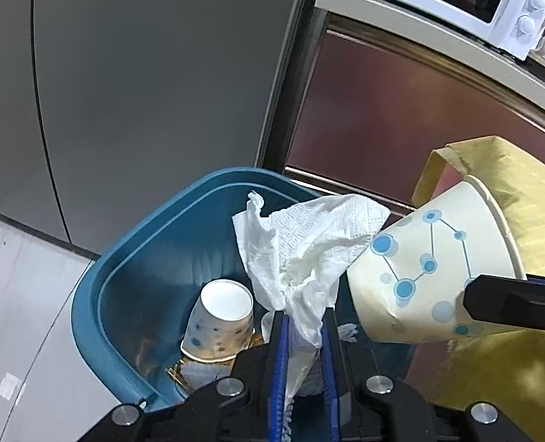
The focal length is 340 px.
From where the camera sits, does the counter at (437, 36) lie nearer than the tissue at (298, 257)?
no
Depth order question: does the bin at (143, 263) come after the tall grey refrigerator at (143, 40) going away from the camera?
no
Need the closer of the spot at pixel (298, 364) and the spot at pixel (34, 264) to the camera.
The spot at pixel (298, 364) sits closer.
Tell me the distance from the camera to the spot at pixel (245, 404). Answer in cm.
Around 7.6 centimetres.
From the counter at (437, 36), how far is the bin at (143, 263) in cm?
About 55.9 centimetres.
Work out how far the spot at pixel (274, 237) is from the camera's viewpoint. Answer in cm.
Somewhere near 13.5 centimetres.
